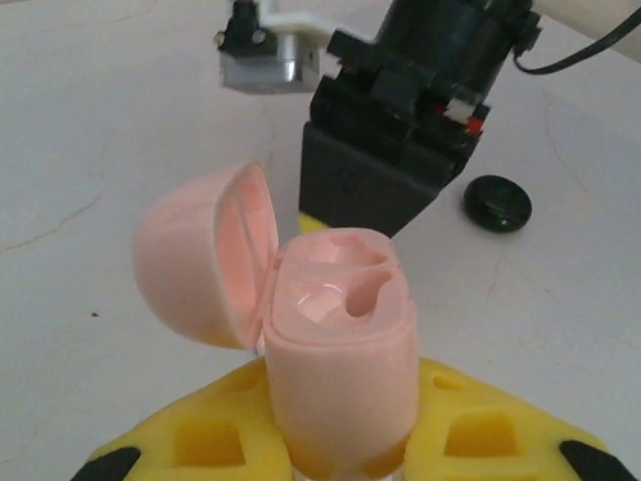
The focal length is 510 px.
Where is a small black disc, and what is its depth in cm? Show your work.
Location: (497, 203)
Opposite edges: (465, 189), (529, 220)
Size in pixels = sqrt((529 - 465)^2 + (220 - 189)^2) = 71 px
Actual size ≈ 4.9 cm
Distance = focal length * actual size / size in pixels = 510 * 4.9 / 71 = 35.2 cm
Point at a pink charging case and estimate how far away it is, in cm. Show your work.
Location: (325, 300)
Opposite edges: (188, 184), (411, 429)
Size in pixels = sqrt((411 - 188)^2 + (429 - 184)^2) = 331 px
Actual size ≈ 4.6 cm
Distance = focal length * actual size / size in pixels = 510 * 4.6 / 331 = 7.1 cm
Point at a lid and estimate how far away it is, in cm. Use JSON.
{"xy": [206, 245], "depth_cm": 6.4}
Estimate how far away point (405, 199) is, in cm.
19.6
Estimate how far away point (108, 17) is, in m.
0.479
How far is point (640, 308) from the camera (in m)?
0.335
